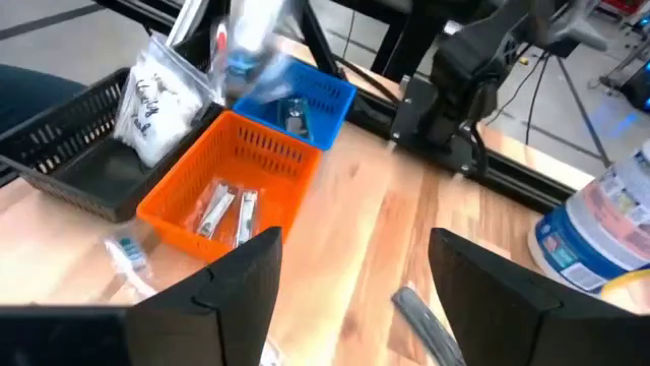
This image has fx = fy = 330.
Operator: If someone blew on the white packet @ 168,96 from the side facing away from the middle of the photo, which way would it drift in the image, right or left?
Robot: right
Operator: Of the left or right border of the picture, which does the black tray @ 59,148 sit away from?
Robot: right
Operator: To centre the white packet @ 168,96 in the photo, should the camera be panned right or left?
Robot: left
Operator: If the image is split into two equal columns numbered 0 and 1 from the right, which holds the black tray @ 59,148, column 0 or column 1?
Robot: column 1
